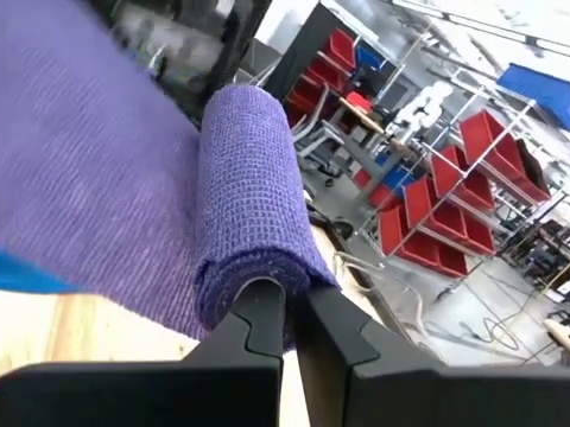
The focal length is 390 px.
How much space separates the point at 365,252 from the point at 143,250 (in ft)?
11.528

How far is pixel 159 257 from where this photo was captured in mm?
123

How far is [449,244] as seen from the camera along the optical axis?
11.674 feet

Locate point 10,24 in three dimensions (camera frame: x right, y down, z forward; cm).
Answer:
(-9.6, -6.7, 12.6)

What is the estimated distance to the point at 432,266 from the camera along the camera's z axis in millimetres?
3466

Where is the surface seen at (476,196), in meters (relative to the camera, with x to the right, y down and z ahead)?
(1.517, -0.136, 3.187)

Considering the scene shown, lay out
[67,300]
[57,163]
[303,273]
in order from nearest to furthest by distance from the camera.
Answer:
[303,273] → [57,163] → [67,300]

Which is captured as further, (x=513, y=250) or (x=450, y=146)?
(x=513, y=250)

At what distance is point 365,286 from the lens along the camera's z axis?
74.1 cm

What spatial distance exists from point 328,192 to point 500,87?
183.8 cm

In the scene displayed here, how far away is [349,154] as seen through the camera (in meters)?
3.840

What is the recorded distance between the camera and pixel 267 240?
0.301 ft

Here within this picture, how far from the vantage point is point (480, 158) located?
2.950 metres

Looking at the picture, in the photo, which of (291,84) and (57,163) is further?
(291,84)

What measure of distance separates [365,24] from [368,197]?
2557 mm

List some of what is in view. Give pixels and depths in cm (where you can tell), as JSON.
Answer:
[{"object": "roll", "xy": [249, 178], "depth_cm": 11.2}, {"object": "flat sheet", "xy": [24, 141]}]

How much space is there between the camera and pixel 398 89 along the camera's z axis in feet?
15.846

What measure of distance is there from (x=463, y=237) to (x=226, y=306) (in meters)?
3.654
